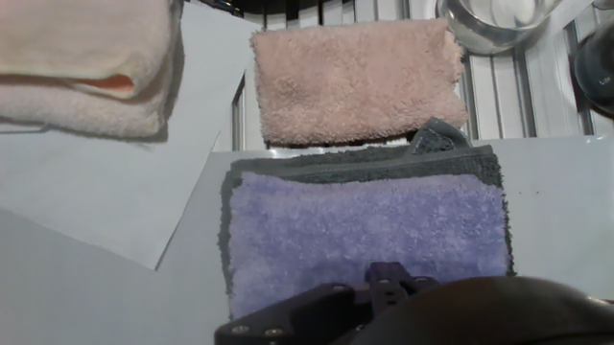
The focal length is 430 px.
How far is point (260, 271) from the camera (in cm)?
24.6
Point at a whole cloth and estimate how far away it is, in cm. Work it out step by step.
Position in the image: (312, 230)
Edges: (229, 245), (505, 240)
Apparent span = √((505 − 229)² + (245 − 240)²) = 276 px
Real span ≈ 15.5 cm
Distance from the camera = focal length × real span ÷ apparent span = 430 × 15.5 ÷ 276 = 24.1 cm
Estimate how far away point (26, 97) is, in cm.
31.5
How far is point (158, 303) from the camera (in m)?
0.319
